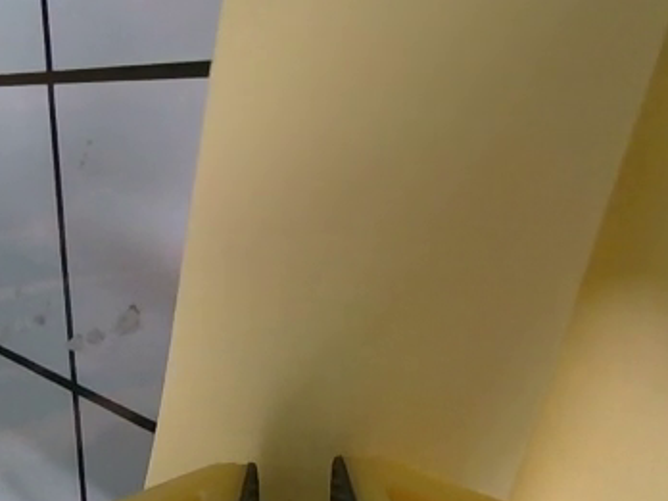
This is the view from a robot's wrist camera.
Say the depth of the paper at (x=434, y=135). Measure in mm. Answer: about 88 mm
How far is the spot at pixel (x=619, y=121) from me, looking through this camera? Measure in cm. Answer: about 8.9 cm
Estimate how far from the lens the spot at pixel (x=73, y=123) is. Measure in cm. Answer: about 21.8 cm
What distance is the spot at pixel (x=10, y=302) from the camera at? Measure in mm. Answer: about 267 mm
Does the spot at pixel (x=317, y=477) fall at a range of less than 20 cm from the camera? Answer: yes
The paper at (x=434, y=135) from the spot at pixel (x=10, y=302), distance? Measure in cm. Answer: about 22.3 cm
